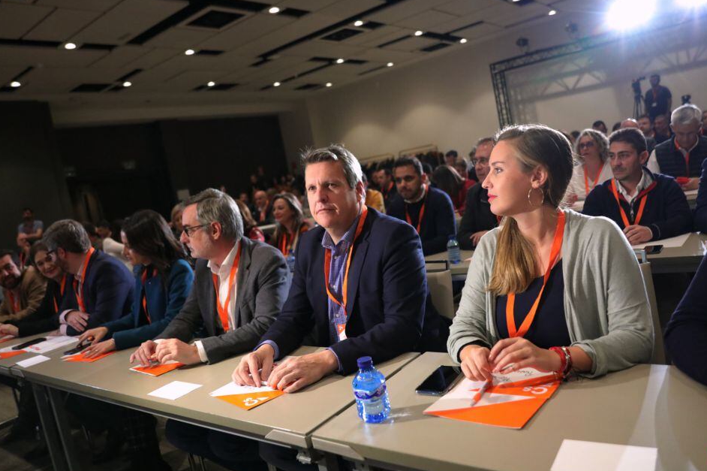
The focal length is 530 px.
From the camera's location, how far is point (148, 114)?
39.9ft

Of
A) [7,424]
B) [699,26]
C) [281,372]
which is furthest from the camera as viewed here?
[699,26]

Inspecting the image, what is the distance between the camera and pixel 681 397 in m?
1.23

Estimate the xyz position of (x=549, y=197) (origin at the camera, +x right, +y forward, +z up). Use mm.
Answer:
(594, 1641, 117)

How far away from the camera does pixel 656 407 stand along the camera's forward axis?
47.2 inches

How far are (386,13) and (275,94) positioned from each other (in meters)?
5.96

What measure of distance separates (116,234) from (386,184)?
404 centimetres

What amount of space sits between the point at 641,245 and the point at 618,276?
166cm

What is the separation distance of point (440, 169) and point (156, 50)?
4.70m

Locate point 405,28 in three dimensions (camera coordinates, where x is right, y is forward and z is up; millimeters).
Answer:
(902, 9263, 3594)

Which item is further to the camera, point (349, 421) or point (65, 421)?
point (65, 421)

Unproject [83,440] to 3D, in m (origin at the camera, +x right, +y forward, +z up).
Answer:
(-1.86, 3.65, -1.41)

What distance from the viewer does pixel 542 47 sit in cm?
1135

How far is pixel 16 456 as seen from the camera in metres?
3.67

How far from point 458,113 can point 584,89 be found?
2773 mm

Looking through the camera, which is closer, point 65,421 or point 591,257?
point 591,257

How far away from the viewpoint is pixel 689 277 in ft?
10.8

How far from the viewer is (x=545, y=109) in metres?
11.6

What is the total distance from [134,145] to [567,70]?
9.86 metres

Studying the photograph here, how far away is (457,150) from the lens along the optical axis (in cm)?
1283

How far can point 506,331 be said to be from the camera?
1.67 metres

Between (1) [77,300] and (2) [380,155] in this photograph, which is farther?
(2) [380,155]

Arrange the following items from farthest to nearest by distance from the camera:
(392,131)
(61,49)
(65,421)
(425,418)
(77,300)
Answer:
(392,131) > (61,49) > (77,300) > (65,421) > (425,418)
